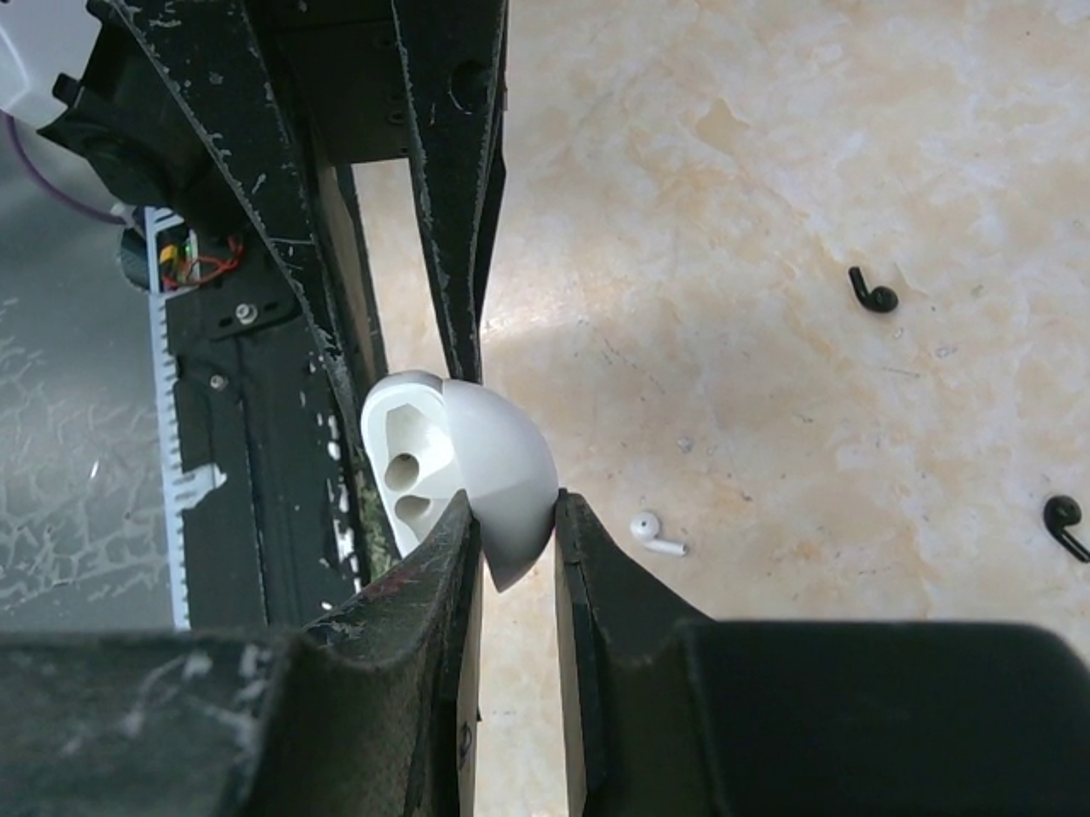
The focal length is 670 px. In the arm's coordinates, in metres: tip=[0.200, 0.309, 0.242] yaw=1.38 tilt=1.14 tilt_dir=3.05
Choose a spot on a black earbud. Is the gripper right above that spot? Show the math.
Black earbud: at (1061, 509)
Spot straight below the gripper: (528, 504)
Gap right in the picture ≈ 0.216 m
Gap up in the picture ≈ 0.019 m
Picture right, in the arm's axes = (cos(yaw), sin(yaw)) = (cos(1.38), sin(1.38)) = (0.190, 0.982)
Picture up, in the arm's axes = (-sin(yaw), cos(yaw)) = (-0.982, 0.190)
Move = gap right · picture right + gap up · picture up = 0.216 · (0.190, 0.982) + 0.019 · (-0.982, 0.190) = (0.022, 0.216) m
Target = tip + move = (0.200, 0.309) + (0.022, 0.216) = (0.222, 0.525) m
Length of the move = √(0.022² + 0.216²) = 0.217 m
Lined up (within 0.02 m)? 0.217 ≥ 0.02, so no
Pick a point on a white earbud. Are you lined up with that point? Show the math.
White earbud: at (644, 526)
Spot straight below the gripper: (528, 504)
Gap right in the picture ≈ 0.016 m
Gap up in the picture ≈ 0.016 m (measured parallel to the ground, though from here the point appears below the landing spot)
Picture right, in the arm's axes = (cos(yaw), sin(yaw)) = (cos(1.38), sin(1.38)) = (0.190, 0.982)
Picture up, in the arm's axes = (-sin(yaw), cos(yaw)) = (-0.982, 0.190)
Move = gap right · picture right + gap up · picture up = 0.016 · (0.190, 0.982) + 0.016 · (-0.982, 0.190) = (-0.013, 0.019) m
Target = tip + move = (0.200, 0.309) + (-0.013, 0.019) = (0.187, 0.328) m
Length of the move = √((-0.013)² + 0.019²) = 0.023 m
Lined up (within 0.02 m)? 0.023 ≥ 0.02, so no
